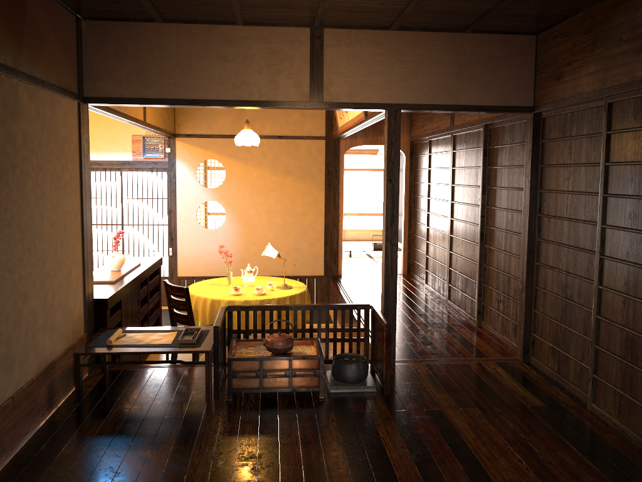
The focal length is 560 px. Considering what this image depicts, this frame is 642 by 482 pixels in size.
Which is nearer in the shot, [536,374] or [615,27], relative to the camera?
[615,27]

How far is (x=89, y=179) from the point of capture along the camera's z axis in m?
4.18

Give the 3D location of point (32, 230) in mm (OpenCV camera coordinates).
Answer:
(-1671, 30, 3217)

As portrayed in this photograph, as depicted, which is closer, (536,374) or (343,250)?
(536,374)

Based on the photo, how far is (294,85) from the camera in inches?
164

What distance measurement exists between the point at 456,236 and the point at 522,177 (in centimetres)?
162

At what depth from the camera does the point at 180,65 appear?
4.09 metres

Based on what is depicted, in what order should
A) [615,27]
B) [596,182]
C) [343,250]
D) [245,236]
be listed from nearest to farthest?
[615,27], [596,182], [245,236], [343,250]

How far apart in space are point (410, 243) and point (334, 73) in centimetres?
456

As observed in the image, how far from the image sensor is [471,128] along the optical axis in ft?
18.8

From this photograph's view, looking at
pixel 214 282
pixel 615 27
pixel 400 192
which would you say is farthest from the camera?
pixel 400 192

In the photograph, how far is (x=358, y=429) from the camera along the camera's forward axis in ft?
10.8

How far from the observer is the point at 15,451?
298 centimetres

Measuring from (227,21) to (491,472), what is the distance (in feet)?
11.1

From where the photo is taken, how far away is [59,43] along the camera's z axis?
11.9 feet

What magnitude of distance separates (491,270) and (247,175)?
3.98 m

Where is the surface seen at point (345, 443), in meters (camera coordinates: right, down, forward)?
(0.14, 1.23, 3.13)

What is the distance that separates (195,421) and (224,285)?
288 centimetres

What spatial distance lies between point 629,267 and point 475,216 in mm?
2466

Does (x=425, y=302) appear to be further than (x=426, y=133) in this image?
No

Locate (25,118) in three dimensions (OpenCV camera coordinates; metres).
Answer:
(-1.66, -0.60, 3.12)

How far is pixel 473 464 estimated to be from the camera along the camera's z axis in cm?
291

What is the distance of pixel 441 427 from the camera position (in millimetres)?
3344
